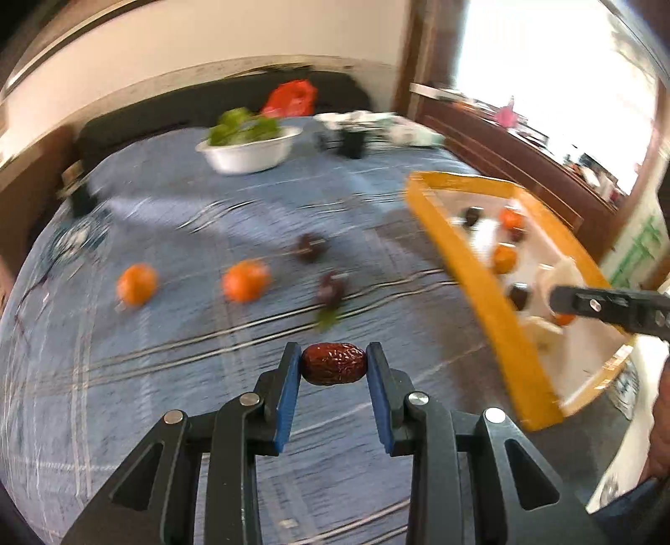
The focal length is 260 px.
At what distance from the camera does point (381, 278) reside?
232 mm

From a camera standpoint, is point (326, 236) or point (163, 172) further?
point (163, 172)

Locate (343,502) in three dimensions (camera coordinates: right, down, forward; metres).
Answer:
(0.006, 0.127, 0.107)

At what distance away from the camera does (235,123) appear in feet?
1.03

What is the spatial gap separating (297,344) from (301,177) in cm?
29.5

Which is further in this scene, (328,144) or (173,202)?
(328,144)

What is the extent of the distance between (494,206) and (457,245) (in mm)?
199

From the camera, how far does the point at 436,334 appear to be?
19.3cm

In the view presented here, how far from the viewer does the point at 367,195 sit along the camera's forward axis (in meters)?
0.33

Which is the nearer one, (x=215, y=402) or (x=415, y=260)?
(x=215, y=402)

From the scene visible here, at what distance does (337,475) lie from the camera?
12.0 centimetres

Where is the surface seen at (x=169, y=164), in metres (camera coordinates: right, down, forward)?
(-0.315, -0.225, 0.382)

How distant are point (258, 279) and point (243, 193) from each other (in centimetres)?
17.4

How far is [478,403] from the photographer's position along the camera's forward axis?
0.15 metres

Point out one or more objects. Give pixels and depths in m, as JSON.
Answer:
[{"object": "green leaf", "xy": [328, 319], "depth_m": 0.199}, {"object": "wrinkled red date", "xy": [333, 364], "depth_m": 0.109}, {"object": "black container", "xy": [351, 141], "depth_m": 0.400}]

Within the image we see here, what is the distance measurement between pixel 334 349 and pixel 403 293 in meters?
0.13

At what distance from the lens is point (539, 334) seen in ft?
0.54

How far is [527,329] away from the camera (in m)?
0.17
